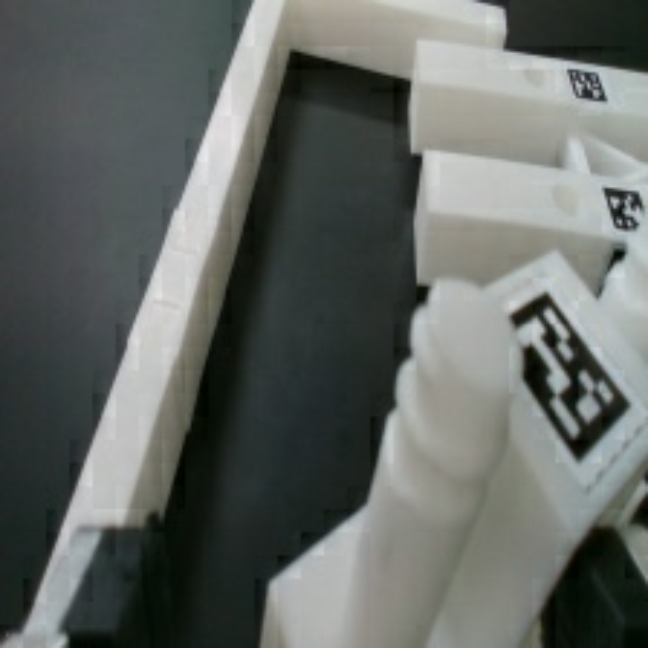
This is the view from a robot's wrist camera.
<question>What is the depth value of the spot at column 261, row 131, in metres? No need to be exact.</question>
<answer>0.29 metres.</answer>
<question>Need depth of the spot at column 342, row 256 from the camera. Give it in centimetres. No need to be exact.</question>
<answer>27 centimetres.</answer>
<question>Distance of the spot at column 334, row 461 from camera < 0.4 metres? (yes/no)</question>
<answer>Yes.</answer>
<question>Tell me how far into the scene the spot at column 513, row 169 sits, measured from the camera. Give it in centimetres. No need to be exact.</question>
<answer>25 centimetres.</answer>
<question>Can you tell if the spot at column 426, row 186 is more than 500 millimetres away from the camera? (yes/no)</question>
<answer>No.</answer>
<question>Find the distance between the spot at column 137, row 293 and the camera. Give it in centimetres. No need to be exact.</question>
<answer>24 centimetres.</answer>
